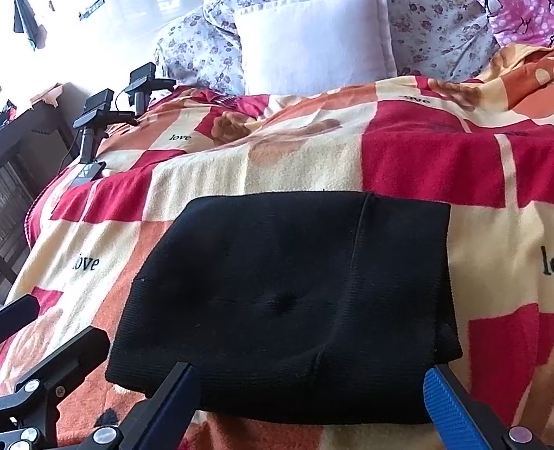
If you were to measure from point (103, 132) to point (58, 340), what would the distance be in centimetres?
65.4

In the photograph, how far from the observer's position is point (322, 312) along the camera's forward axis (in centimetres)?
16.7

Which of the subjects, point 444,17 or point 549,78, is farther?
point 444,17

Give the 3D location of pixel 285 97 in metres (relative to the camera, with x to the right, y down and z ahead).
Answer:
(0.014, -0.282, 0.703)

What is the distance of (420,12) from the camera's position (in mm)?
686

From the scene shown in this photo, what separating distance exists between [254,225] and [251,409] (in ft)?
0.38

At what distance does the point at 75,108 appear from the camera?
5.076 feet

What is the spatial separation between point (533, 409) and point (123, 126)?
1.04 meters

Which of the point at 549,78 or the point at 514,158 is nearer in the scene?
the point at 514,158

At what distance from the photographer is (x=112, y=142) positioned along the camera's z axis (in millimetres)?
800

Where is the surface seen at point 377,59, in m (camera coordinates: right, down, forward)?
(0.214, -0.383, 0.668)

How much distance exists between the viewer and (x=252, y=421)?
168 mm

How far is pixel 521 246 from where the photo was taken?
0.20 m

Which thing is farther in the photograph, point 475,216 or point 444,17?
point 444,17

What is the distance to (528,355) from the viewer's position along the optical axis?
0.14 m

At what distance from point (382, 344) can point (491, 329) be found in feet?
0.28

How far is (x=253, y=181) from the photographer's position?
1.025 ft

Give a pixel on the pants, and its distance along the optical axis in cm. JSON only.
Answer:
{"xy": [287, 305], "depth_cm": 17.8}
